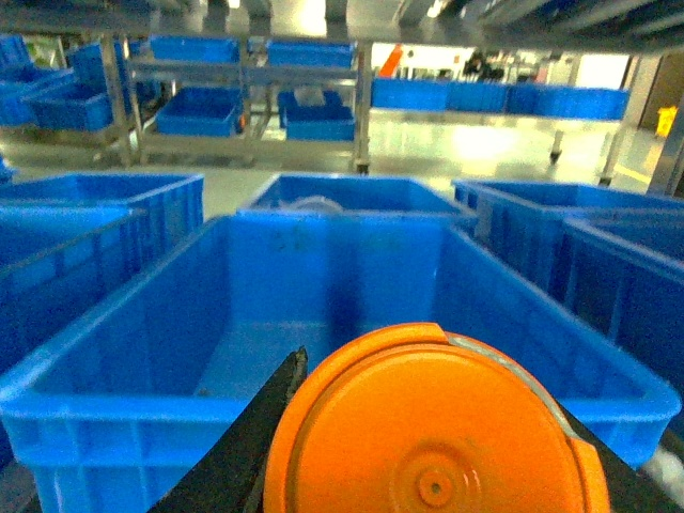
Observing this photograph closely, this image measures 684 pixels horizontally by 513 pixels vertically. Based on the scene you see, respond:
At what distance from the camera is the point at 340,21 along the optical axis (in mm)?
856

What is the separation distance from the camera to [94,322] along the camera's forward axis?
10.07 inches

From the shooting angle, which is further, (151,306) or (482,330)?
(482,330)

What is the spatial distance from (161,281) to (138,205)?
0.371 meters

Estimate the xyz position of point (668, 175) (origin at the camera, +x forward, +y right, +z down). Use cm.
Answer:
(91.3, 68.1, -19.4)

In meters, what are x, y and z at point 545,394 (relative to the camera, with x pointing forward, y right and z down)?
(0.068, 0.031, 0.020)

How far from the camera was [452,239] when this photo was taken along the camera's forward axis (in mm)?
548

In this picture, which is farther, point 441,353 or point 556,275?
point 556,275

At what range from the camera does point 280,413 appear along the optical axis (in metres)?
0.069

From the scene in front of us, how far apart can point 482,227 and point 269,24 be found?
23.19 inches

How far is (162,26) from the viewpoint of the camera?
33.28 inches

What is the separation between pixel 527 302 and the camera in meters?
0.343

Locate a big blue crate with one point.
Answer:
(97, 390)

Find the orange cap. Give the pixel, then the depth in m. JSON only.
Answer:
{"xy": [433, 429], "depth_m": 0.060}

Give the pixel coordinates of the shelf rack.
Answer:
[358,96]

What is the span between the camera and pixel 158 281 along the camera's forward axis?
1.146ft

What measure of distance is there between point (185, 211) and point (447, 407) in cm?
92.4

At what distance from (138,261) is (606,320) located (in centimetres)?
61.4

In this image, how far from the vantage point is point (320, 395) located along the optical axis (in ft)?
0.216

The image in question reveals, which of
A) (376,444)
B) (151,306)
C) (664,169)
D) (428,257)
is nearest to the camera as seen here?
(376,444)
